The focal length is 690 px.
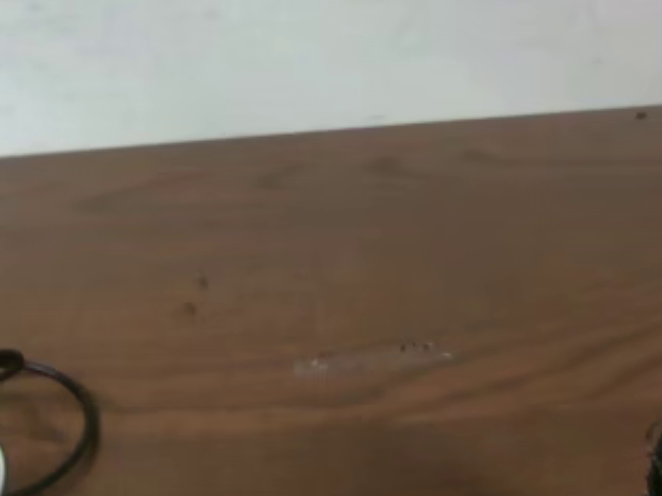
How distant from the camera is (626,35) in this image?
0.59 m

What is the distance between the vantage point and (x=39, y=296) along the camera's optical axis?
1.352 feet

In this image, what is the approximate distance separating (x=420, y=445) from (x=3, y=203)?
377mm

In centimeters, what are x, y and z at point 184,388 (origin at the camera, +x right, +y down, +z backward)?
(-7.4, 7.0, -34.4)

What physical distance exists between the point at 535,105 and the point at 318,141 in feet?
0.64

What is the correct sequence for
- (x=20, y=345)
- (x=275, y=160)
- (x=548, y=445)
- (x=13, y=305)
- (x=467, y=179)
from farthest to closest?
1. (x=275, y=160)
2. (x=467, y=179)
3. (x=13, y=305)
4. (x=20, y=345)
5. (x=548, y=445)

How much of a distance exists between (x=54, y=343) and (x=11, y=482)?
0.09m

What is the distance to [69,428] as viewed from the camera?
32.3 cm

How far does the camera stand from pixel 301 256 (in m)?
0.44

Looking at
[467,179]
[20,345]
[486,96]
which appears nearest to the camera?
[20,345]

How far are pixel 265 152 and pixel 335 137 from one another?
0.06 meters

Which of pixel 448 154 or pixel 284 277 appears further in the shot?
pixel 448 154

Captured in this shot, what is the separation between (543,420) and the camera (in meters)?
0.32

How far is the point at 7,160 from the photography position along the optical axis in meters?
0.58

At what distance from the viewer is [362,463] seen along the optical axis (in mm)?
303

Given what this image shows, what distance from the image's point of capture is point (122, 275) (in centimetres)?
43.0

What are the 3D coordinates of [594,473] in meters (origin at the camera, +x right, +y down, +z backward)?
(0.110, 0.094, -0.296)

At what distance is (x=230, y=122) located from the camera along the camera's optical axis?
59.3 centimetres

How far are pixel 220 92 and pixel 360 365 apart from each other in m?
0.31

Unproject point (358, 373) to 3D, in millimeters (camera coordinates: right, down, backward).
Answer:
(13, 63, -350)

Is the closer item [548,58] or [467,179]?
[467,179]

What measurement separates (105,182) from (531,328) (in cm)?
34.4

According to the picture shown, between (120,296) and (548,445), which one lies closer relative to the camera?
(548,445)
